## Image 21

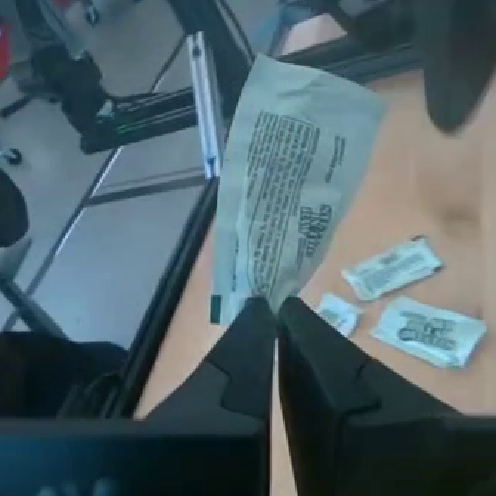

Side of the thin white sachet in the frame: right.
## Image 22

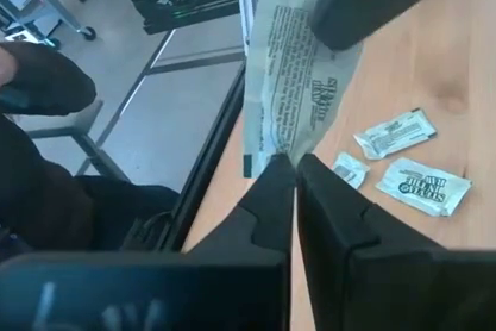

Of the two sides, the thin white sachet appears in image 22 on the right.
